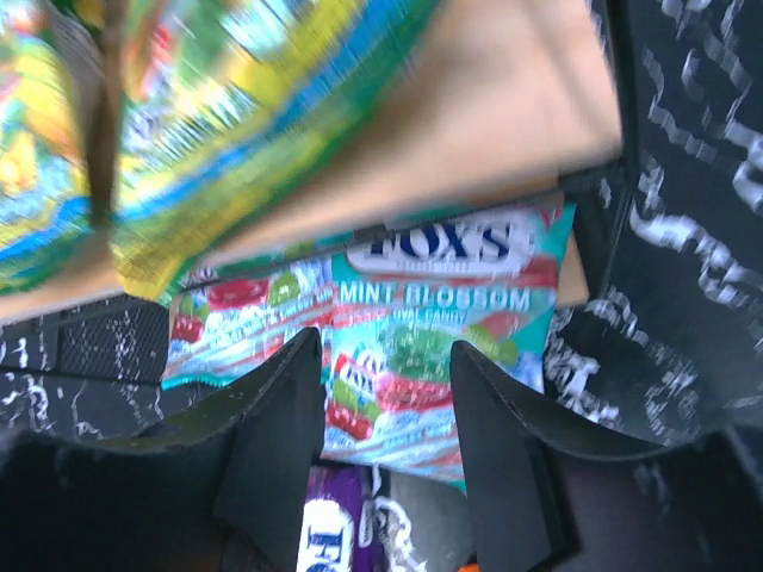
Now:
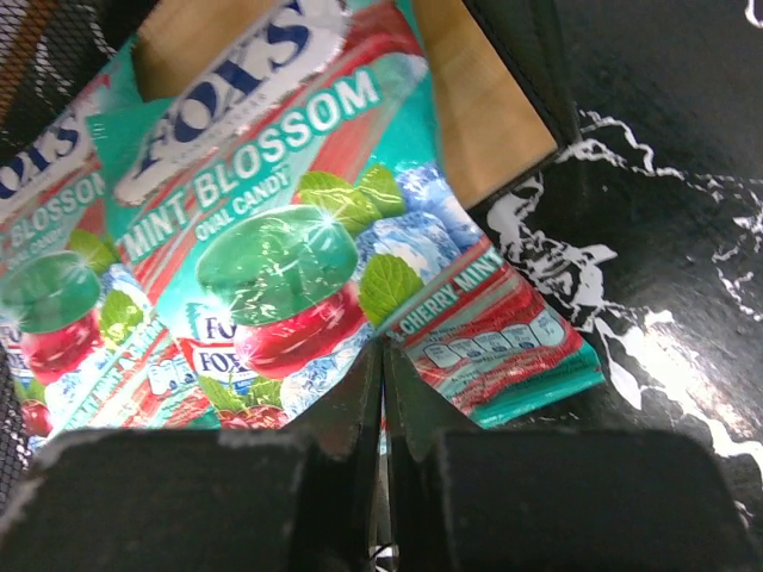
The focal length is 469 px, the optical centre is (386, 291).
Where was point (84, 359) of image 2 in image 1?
[248, 305]
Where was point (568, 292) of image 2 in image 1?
[563, 383]
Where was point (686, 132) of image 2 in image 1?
[655, 321]
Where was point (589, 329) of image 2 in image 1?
[569, 406]
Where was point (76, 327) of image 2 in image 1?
[255, 284]
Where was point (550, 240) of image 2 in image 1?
[566, 345]
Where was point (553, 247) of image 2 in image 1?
[567, 350]
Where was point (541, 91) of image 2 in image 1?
[588, 267]
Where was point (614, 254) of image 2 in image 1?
[598, 368]
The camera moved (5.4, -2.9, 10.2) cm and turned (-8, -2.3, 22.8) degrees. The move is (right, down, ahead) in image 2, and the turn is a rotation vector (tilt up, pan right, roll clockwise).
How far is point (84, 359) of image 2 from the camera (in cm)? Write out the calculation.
Same point in image 1: (248, 305)
Lens distortion: small
With the camera's turn undone = (248, 305) rotated by (8, 2.3, -22.8) degrees = (271, 289)
Disparity in x = 271 - 84 = 187 px
Pixels from centre = 271 - 386 = -115 px
Depth = (focal length * move right - pixels from centre * move ahead) / disparity = (469 * 5.4 - (-115) * 10.2) / 187 = (2532.6 - (-1173)) / 187 = 3705.6 / 187 = 19.8 cm
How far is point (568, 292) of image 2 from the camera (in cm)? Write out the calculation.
Same point in image 1: (563, 383)
Lens distortion: small
With the camera's turn undone = (563, 383) rotated by (8, 2.3, -22.8) degrees = (592, 239)
Disparity in y = 239 - 292 = -53 px
Pixels from centre = 239 - 291 = -52 px
Depth = (focal length * move down - pixels from centre * move ahead) / disparity = (469 * (-2.9) - (-52) * 10.2) / (-53) = (-1360.1 - (-530.4)) / (-53) = -829.7 / (-53) = 15.7 cm
